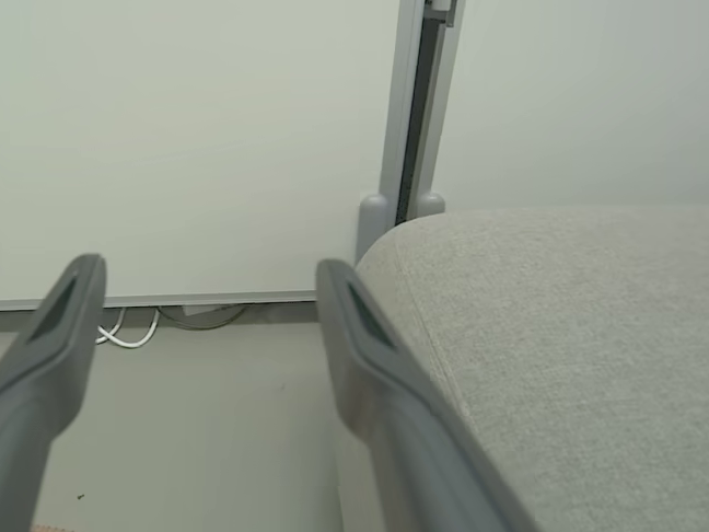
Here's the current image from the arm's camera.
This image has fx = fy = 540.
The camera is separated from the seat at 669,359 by 33.7 cm.
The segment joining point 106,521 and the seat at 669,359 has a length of 55.3 cm.
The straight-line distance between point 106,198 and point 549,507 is 63.7 cm.
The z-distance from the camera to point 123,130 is 64.9 cm.
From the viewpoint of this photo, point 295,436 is 71.1 cm away.
